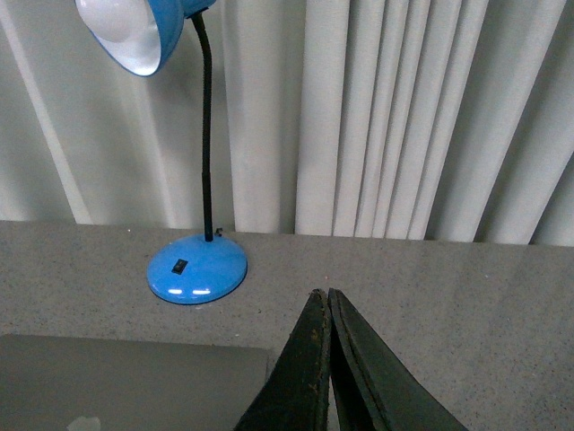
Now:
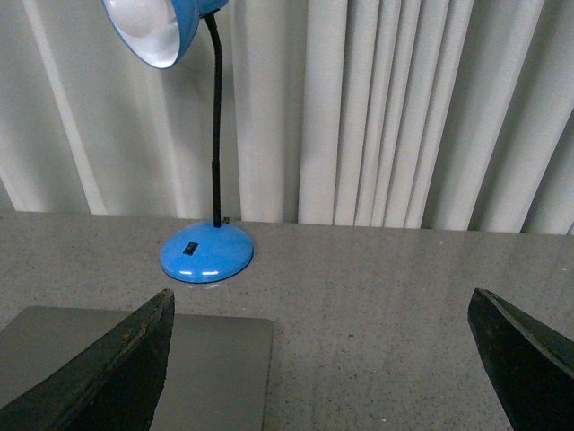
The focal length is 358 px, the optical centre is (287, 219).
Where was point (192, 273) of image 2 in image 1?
[182, 292]
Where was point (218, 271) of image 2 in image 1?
[209, 290]
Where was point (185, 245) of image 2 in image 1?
[174, 263]
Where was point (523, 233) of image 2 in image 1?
[532, 244]
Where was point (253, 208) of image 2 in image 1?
[247, 218]
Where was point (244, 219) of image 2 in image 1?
[238, 229]
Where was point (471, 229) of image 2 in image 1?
[477, 240]
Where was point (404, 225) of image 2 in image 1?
[407, 237]
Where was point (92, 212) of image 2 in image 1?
[77, 221]
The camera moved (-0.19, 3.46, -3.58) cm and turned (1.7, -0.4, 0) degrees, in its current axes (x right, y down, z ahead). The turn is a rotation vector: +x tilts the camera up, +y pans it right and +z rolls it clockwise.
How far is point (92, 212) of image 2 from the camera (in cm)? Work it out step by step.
In image 1: (77, 221)
Lens distortion: small
Without the rotation = (77, 221) rotated by (-1.7, 0.4, 0) degrees = (80, 232)
Shift in y = 232 - 212 = 20 px
Pixels from centre = 232 - 219 = 13 px
Depth = (focal length * move down - pixels from centre * move ahead) / shift = (358 * 3.46 - 13 * (-3.58)) / 20 = (1238.68 - (-46.54)) / 20 = 1285.22 / 20 = 64.3 cm
